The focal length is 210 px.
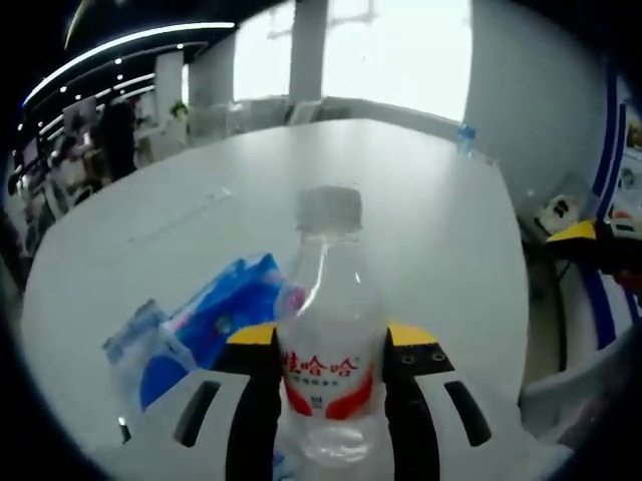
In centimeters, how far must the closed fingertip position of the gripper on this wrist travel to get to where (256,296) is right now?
9.7

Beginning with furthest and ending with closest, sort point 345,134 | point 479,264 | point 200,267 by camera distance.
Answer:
point 345,134
point 479,264
point 200,267

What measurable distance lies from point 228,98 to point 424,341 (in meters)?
5.009

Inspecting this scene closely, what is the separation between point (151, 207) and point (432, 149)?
1.166m

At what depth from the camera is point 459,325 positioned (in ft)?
0.649

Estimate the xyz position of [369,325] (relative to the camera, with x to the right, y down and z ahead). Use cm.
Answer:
(1.7, 3.8, 8.3)

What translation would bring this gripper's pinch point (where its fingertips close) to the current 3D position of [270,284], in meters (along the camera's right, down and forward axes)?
(-0.057, -0.001, 0.082)

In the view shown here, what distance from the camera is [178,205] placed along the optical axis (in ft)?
1.201

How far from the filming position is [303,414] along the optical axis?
0.260 ft

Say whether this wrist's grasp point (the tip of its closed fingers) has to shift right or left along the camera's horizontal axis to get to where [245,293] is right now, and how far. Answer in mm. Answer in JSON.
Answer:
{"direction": "left", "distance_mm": 77}

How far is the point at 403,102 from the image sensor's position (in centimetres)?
183.0

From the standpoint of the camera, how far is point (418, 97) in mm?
1700

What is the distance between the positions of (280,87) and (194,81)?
10.630 feet

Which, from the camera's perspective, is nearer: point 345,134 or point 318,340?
point 318,340

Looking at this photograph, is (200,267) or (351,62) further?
(351,62)

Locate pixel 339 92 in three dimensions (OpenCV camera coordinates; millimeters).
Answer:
(128, -1759, 2205)

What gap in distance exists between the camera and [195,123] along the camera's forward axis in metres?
1.659

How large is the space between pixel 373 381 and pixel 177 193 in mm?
533

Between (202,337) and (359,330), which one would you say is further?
(202,337)

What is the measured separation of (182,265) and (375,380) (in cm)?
27.9

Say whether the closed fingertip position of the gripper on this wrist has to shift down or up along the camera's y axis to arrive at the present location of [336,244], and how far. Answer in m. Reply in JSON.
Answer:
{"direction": "up", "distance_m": 0.047}

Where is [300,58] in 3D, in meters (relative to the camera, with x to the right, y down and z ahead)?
(-0.399, -2.452, 2.182)

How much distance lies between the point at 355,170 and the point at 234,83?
14.549ft

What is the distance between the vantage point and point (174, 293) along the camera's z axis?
0.206 meters

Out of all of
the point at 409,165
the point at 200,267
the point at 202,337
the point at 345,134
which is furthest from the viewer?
the point at 345,134

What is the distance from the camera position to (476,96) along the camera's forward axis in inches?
51.50

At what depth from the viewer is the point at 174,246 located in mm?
271
